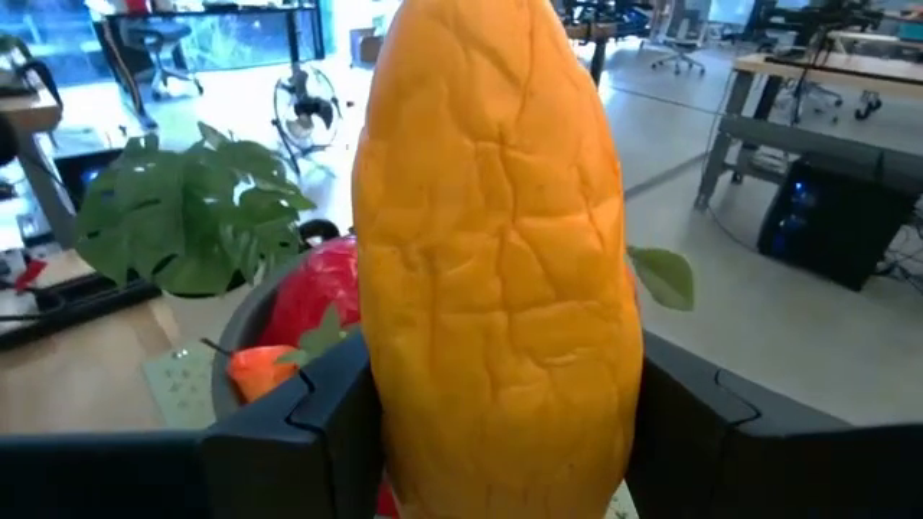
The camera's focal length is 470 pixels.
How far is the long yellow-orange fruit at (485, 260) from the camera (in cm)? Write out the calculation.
Real span ≈ 4.3 cm
Edges: (359, 270), (625, 250)
Apparent span = √((625 − 359)² + (270 − 250)²) = 267 px
Distance from the camera = focal length × real span / apparent span = 470 × 4.3 / 267 = 7.6 cm
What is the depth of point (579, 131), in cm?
7.0
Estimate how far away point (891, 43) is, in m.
2.17
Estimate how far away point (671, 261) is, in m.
0.21
